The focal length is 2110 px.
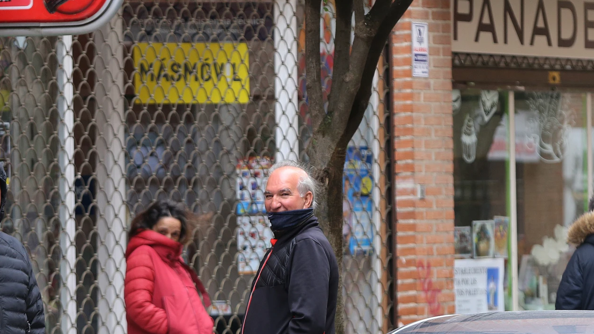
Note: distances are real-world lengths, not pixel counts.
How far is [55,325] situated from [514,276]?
613 cm

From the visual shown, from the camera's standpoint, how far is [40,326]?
10436 mm

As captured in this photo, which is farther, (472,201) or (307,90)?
(472,201)

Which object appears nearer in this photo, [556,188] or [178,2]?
[178,2]

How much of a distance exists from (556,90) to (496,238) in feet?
5.82

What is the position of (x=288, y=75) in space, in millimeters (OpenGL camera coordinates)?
(-72, 740, -17119)

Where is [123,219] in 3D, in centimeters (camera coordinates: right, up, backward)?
(-128, -39, -1557)

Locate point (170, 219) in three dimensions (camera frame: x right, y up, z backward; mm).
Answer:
(-768, -320, -12808)

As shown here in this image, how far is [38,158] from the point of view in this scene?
1489 centimetres

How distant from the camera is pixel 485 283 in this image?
63.6 feet

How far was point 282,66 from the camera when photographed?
17.1m

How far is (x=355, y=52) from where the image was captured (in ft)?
40.5

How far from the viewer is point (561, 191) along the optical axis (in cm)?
2091

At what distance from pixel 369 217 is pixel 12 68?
4356 millimetres

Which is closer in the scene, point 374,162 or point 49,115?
point 49,115

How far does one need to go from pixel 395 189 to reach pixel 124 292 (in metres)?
5.47

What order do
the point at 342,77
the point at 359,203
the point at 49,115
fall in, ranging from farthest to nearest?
the point at 359,203, the point at 49,115, the point at 342,77

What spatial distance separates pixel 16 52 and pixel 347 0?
9.84 feet

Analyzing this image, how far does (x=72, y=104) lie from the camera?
15.1m

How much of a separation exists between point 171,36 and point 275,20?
4.12ft

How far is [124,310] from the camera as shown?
15529 millimetres

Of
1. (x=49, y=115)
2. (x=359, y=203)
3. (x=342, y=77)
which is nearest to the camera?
(x=342, y=77)

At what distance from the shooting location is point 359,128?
713 inches
